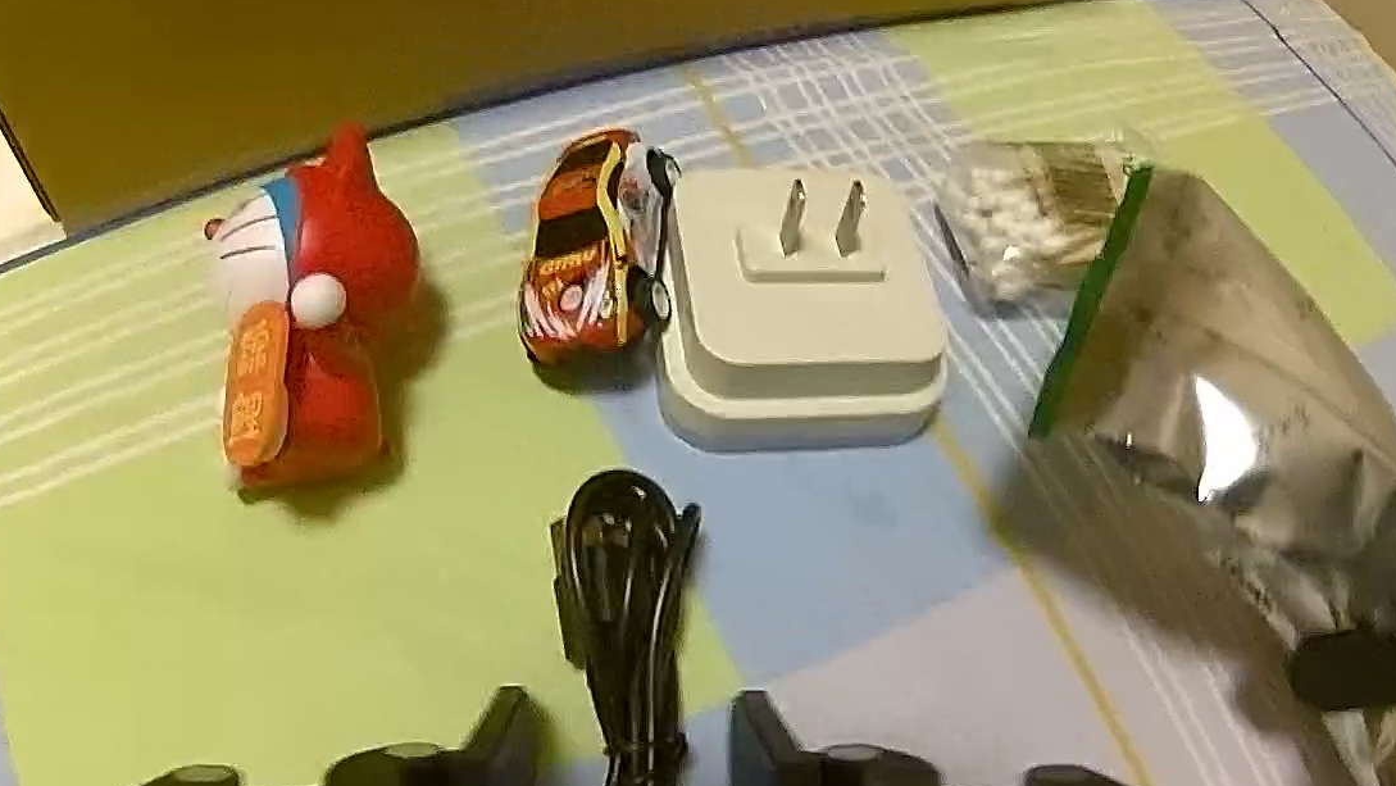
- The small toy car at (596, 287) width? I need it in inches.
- 1 inch
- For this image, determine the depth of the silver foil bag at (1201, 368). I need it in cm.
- 14 centimetres
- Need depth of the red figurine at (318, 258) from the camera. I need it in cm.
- 17 centimetres
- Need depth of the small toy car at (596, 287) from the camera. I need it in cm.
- 20 centimetres
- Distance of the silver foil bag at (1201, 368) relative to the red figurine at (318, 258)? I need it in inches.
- 6 inches
